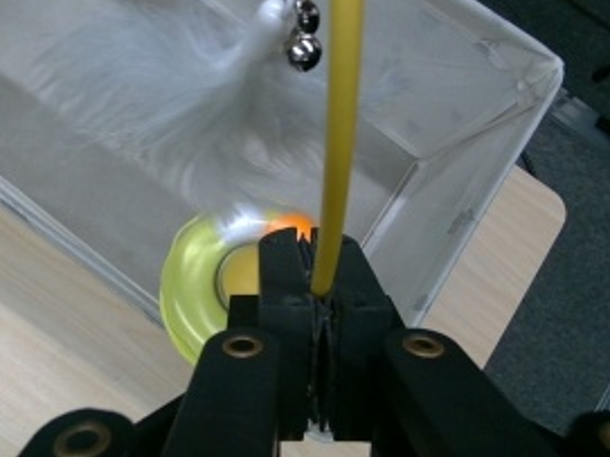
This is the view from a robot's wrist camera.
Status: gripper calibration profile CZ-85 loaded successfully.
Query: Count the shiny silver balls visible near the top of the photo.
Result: There are two shiny silver balls.
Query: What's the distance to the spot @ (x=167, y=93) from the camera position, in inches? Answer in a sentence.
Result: Along the camera's viewing axis, the spot @ (x=167, y=93) is 18 inches out.
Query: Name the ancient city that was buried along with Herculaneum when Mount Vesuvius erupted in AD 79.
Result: The city was Pompeii.
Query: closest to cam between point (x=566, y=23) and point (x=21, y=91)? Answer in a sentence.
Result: Out of point (x=566, y=23) and point (x=21, y=91), closest to the camera is point (x=21, y=91).
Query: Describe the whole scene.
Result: A black gripper holds a thin yellow rod above a pale bin on a light wood-look table. Fluffy white material and shiny silver balls are near the top, and a yellow-green round object with an orange part sits behind the gripper's fingers. Dark grey flooring is visible on the right.
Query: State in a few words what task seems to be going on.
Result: Moving a cat-teaser-like toy with a gripper
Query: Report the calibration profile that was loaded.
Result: The loaded calibration profile is CZ-85.
